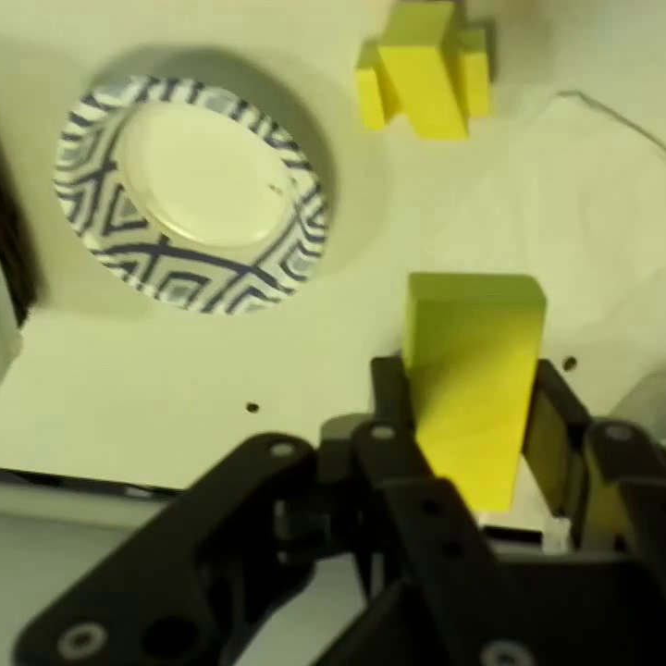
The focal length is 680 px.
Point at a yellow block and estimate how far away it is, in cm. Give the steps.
Location: (478, 361)
Opposite edges: (410, 387), (530, 395)
Size in the image = sqrt((530 - 410)^2 + (395 - 387)^2) = 120 px
Actual size ≈ 2.8 cm
Depth = focal length * actual size / size in the image = 680 * 2.8 / 120 = 15.9 cm
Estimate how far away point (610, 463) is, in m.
0.117
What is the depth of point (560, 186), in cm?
36.9
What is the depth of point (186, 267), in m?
0.424
